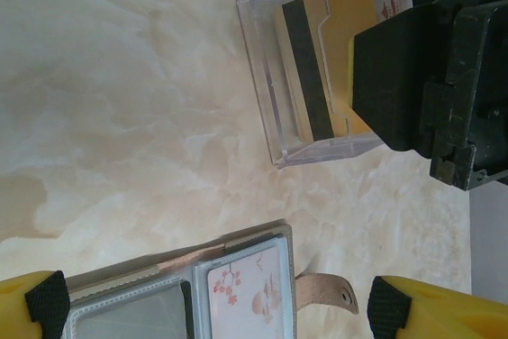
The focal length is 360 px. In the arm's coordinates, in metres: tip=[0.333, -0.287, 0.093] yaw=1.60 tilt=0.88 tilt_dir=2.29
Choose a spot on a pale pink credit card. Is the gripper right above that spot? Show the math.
Pale pink credit card: pixel (244, 287)
Going straight down, the gripper lands at: (94, 249)
Gap right in the image: about 0.080 m
Gap up in the image: about -0.028 m
Image right, in the arm's axes = (cos(yaw), sin(yaw)) = (cos(1.60), sin(1.60)) = (-0.029, 1.000)
Image up, in the arm's axes = (-sin(yaw), cos(yaw)) = (-1.000, -0.029)
Move = gap right * image right + gap up * image up = 0.080 * (-0.029, 1.000) + (-0.028) * (-1.000, -0.029) = (0.026, 0.081) m
Goal = tip + move = (0.333, -0.287) + (0.026, 0.081) = (0.359, -0.206) m
Distance to move = sqrt(0.026^2 + 0.081^2) = 0.085 m
Lined up (within 0.02 m)? 0.085 >= 0.02, so no
